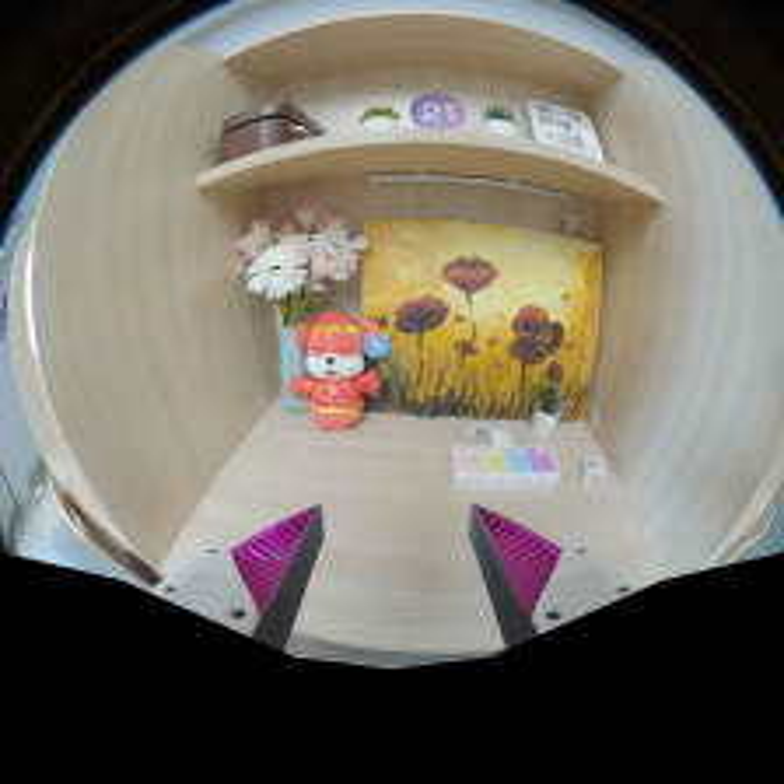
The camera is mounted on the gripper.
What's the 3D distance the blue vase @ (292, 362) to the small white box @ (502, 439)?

43.3 cm or so.

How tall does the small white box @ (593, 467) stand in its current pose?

It stands 2.7 cm high.

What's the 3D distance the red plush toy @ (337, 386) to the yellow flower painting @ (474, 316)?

Around 29.4 cm.

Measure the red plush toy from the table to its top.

Its top is 20.8 cm up.

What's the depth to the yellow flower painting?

Depth: 56.7 cm.

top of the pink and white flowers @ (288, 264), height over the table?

It reaches 41.8 cm.

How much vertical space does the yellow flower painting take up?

I'd say 38.2 cm.

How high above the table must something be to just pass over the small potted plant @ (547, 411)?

It reaches 12.2 cm.

